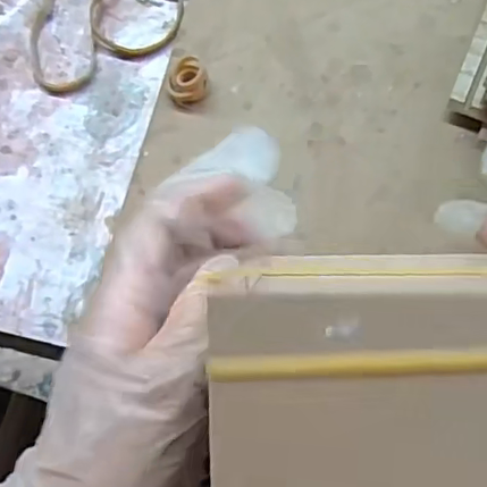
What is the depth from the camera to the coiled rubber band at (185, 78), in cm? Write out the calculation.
Opposite edges: (187, 55), (187, 107)
Real size across the view: about 2.7 cm
Size in pixels = 107 - 55 = 52 px
Focal length: about 630 px
Distance from the camera = focal length * real size / size in pixels = 630 * 2.7 / 52 = 32.7 cm
